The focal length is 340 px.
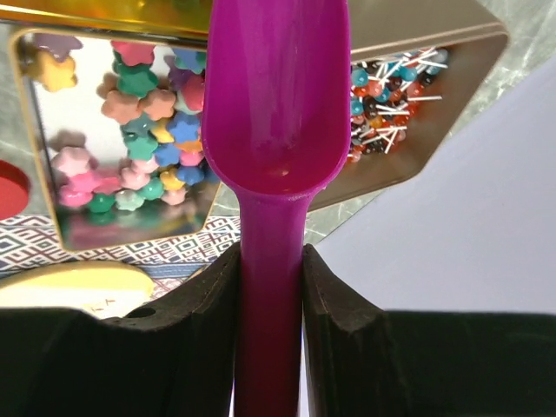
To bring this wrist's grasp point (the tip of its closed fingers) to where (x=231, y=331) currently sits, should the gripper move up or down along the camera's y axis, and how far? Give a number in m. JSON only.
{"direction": "down", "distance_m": 0.020}

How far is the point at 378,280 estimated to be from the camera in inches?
22.23

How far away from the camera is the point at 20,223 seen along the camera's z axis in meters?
0.291

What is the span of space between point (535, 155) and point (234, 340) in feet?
1.506

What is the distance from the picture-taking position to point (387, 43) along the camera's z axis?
20.5cm

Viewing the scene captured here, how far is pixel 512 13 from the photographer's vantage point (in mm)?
303

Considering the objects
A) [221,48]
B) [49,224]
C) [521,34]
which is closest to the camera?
[221,48]

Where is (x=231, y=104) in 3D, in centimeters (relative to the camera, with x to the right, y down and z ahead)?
(-1.7, -3.3, 11.1)

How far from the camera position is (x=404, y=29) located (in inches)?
8.46

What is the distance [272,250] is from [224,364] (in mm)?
37

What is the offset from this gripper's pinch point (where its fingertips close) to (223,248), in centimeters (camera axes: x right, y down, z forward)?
(-8.2, 4.1, 34.1)

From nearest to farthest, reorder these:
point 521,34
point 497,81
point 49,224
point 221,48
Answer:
point 221,48 < point 49,224 < point 521,34 < point 497,81

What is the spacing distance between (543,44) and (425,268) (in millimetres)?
311

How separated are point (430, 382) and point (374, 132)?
34.7 centimetres

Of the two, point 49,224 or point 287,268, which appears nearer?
point 287,268

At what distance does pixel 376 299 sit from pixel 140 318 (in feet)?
1.787

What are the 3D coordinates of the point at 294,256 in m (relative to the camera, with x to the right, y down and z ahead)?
(0.003, 0.017, 0.116)

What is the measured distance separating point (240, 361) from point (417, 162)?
1.037 feet

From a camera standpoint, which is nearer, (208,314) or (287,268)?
(208,314)

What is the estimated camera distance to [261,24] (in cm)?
11.0

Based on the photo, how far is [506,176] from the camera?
439 millimetres

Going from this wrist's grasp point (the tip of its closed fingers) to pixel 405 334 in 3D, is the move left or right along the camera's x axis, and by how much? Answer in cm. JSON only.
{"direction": "right", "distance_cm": 1.7}

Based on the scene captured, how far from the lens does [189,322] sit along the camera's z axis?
0.217 feet

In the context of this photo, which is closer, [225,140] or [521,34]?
[225,140]

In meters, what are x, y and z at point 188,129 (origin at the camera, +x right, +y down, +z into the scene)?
(-0.068, -0.055, 0.241)

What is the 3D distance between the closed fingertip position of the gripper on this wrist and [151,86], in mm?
136

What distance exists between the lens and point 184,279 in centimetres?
53.2
